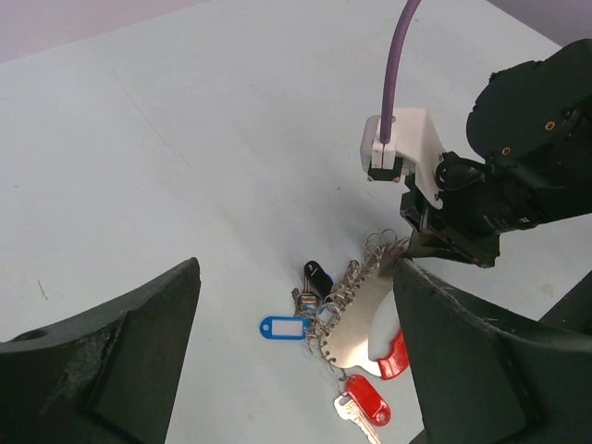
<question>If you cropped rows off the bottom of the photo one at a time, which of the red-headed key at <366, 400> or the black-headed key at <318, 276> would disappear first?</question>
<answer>the red-headed key</answer>
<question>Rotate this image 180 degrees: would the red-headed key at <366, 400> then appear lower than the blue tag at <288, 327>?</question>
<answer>no</answer>
